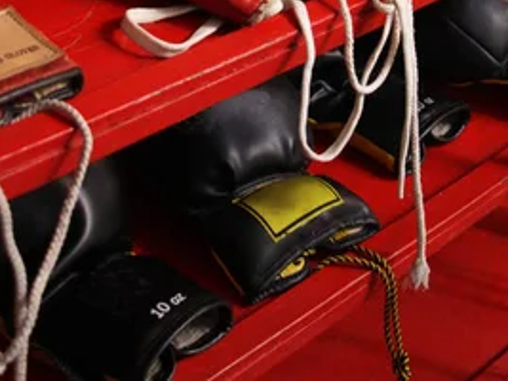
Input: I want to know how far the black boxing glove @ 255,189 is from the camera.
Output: 154 centimetres.
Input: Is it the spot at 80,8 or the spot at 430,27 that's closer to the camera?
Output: The spot at 80,8.
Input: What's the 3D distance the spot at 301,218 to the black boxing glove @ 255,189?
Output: 5 centimetres.
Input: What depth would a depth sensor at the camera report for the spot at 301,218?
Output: 152 centimetres.
